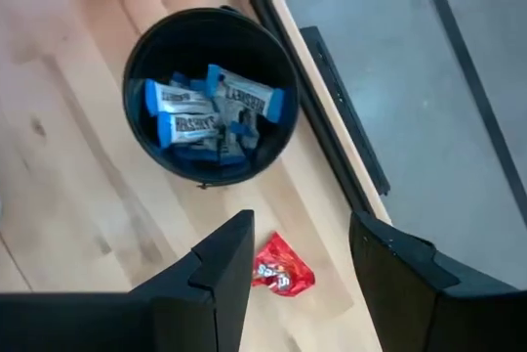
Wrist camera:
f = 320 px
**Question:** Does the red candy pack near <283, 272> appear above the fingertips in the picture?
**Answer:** no

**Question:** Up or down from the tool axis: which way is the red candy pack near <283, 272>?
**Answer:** down

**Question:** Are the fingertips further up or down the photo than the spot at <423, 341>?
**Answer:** up

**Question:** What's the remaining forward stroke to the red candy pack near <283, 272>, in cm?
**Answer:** 21.4 cm

